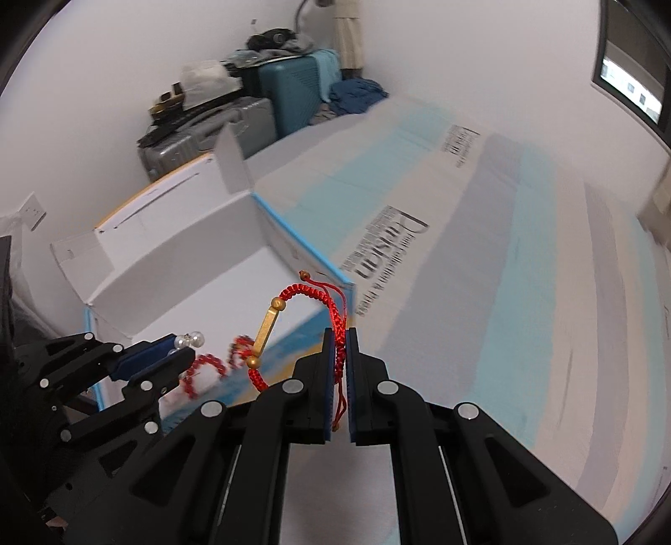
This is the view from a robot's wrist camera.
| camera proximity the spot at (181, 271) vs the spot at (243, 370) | The spot at (243, 370) |
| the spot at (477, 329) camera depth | 365 millimetres |
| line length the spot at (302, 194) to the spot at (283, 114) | 459 millimetres |
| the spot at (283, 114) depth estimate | 782 millimetres |
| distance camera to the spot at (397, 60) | 801 millimetres |
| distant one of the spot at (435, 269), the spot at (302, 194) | The spot at (302, 194) |
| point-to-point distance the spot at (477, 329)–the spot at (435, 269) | 131 millimetres |
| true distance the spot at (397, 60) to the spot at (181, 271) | 1115 millimetres |
